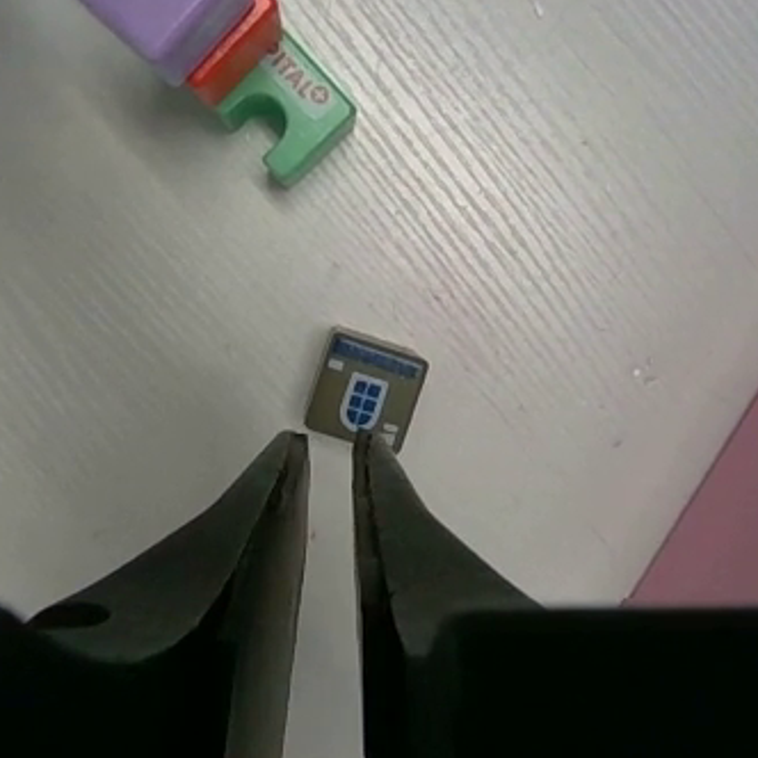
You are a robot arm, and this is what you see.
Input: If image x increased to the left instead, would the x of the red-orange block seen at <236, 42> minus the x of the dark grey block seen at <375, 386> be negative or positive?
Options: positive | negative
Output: positive
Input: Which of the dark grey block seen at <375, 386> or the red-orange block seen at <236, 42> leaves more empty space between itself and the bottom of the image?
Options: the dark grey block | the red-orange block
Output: the red-orange block
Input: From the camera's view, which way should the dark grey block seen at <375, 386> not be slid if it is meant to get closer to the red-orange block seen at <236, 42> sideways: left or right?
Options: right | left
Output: right
